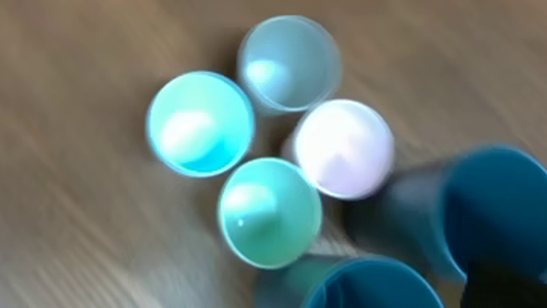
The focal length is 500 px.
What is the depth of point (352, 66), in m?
0.495
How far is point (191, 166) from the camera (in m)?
0.404
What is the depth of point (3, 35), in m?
0.446
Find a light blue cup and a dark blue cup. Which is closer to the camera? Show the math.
Light blue cup: at (201, 115), depth ≈ 41.9 cm
Dark blue cup: at (470, 209), depth ≈ 37.2 cm
Comparison: 37.2 < 41.9
Closer to the camera: dark blue cup
